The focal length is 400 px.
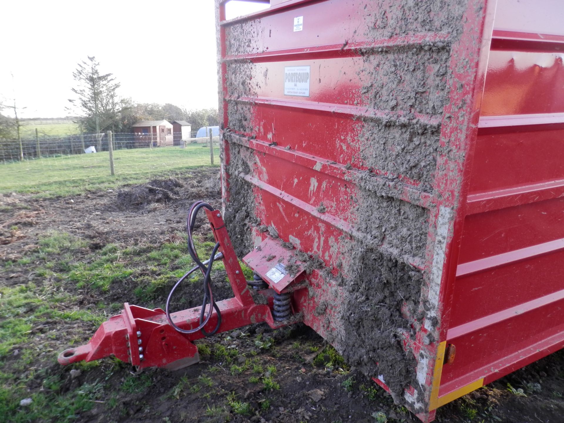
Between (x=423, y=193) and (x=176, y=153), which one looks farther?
(x=176, y=153)

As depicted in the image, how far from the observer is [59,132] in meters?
29.9

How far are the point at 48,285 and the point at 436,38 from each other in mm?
4618

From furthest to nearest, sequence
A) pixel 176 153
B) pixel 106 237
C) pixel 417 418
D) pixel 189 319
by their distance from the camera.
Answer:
pixel 176 153 > pixel 106 237 > pixel 189 319 > pixel 417 418

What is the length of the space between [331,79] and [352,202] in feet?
2.75

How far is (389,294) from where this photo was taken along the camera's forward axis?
93.1 inches

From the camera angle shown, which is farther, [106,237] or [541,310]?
[106,237]

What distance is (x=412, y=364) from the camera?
7.32ft

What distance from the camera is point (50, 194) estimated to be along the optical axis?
854cm

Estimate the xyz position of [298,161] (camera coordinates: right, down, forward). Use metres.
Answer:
(0.12, -0.39, 3.07)

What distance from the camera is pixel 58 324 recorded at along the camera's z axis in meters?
3.77

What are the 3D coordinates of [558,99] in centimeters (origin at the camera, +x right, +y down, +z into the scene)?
(157, -63, 224)

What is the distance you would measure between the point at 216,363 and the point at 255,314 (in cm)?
50

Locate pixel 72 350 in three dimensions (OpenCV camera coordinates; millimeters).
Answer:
(-1507, 997, 2838)

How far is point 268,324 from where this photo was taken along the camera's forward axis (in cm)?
338

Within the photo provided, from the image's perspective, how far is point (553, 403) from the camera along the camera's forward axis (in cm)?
280

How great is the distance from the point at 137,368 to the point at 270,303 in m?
1.12

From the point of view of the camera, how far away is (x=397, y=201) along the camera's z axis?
225 centimetres

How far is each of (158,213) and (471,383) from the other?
20.3 ft

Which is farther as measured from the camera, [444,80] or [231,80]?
[231,80]

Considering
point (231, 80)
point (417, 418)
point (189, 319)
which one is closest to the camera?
point (417, 418)

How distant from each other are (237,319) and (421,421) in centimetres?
148

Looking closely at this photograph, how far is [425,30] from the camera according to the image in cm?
197
